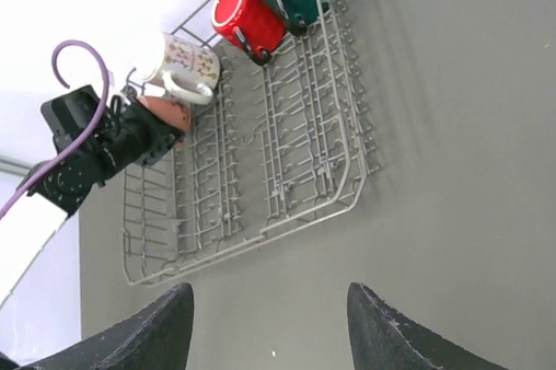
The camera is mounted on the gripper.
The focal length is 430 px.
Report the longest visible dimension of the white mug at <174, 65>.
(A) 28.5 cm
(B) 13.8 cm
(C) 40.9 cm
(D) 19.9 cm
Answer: B
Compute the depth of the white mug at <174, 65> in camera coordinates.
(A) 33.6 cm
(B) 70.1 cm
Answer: B
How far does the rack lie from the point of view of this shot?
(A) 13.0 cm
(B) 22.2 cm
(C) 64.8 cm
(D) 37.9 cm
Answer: C
